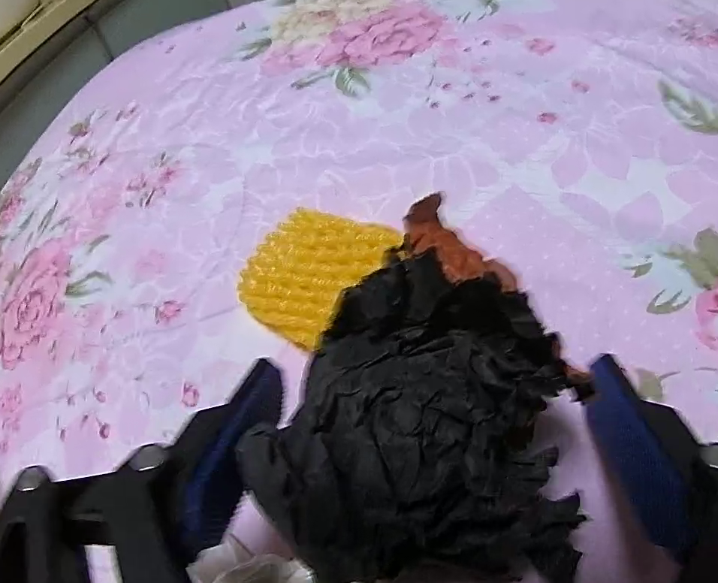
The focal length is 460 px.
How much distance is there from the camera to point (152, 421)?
155mm

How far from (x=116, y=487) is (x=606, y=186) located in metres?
0.175

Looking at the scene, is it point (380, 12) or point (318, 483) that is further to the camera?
point (380, 12)

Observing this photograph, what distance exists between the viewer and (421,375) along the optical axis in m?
0.081

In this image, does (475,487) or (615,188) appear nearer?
(475,487)

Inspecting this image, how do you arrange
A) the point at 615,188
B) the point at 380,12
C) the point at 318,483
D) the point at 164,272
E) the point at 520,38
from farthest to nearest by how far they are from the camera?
the point at 380,12, the point at 520,38, the point at 164,272, the point at 615,188, the point at 318,483

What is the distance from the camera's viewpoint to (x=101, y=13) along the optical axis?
59.3 cm

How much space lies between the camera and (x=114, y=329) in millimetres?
186

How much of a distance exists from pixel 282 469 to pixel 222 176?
0.180 metres

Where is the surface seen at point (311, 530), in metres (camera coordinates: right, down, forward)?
(-0.009, 0.041, 0.072)

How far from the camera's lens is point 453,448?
2.94 inches

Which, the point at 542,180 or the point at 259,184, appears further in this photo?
the point at 259,184

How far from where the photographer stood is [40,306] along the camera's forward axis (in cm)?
21.2

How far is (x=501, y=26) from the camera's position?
0.236 meters

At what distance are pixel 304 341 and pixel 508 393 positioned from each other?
8.2cm

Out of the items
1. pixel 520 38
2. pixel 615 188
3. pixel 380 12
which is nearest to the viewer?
pixel 615 188

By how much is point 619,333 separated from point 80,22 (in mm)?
821

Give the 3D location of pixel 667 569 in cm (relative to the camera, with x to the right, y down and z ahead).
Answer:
(7.4, 7.5, 8.3)

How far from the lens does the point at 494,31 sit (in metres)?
0.234

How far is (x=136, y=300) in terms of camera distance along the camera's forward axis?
192mm

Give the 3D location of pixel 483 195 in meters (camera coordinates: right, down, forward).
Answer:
(0.046, -0.036, 0.167)

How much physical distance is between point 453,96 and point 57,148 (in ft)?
1.060

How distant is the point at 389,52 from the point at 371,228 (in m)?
0.152
